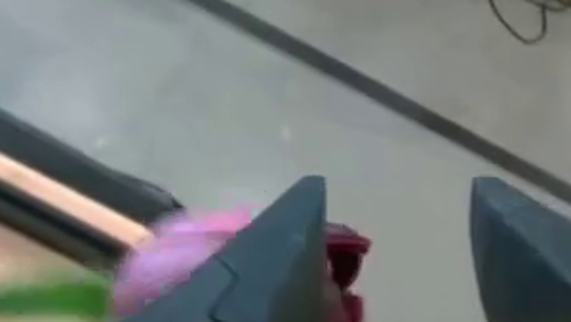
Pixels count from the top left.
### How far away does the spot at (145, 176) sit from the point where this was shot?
~1.42 m

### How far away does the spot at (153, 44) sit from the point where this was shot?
~1.63 m

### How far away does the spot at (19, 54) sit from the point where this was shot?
~1.51 m

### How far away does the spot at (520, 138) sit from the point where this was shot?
~1.77 m

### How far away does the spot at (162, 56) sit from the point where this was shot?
~1.62 m

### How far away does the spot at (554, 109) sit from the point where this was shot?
~1.87 m

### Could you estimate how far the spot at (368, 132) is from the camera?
~1.65 m

